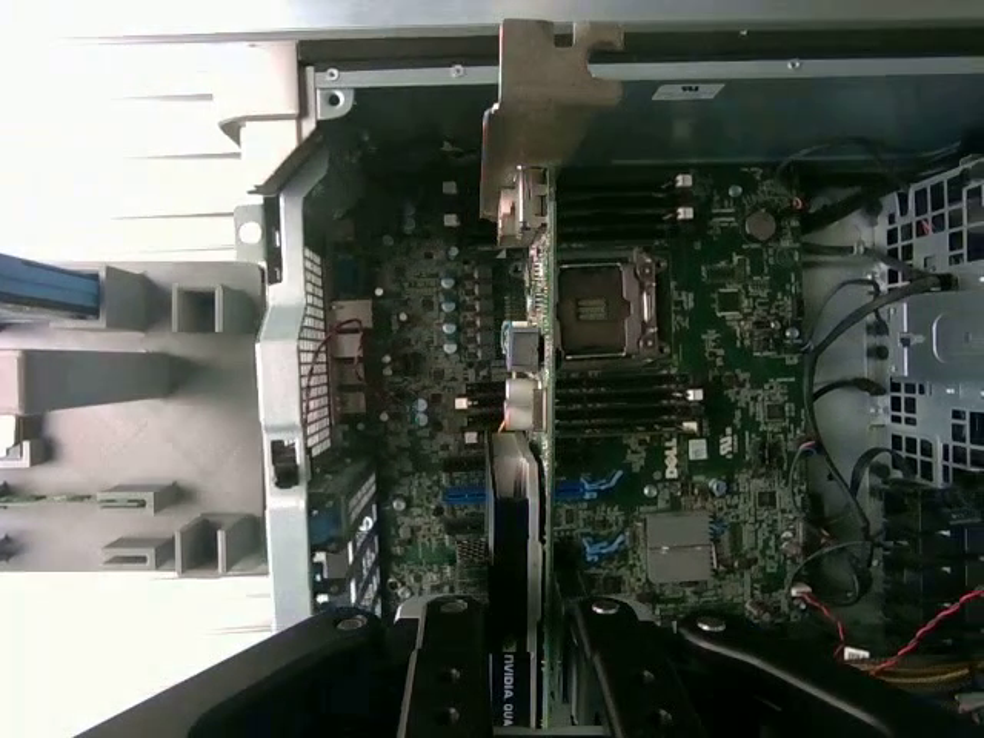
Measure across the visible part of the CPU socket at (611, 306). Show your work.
True size ≈ 6.3 cm
Endpoints: (611, 260), (611, 357)
Apparent size = 357 - 260 = 97 px
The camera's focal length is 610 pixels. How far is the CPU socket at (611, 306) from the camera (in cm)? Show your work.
Distance = focal length * true size / apparent size = 610 * 6.3 / 97 = 39.6 cm
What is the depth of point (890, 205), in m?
0.40
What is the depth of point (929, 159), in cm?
38.5
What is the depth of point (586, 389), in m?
0.39
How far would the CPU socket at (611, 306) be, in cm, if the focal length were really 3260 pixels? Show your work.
Distance = focal length * true size / apparent size = 3260 * 6.3 / 97 = 211.7 cm
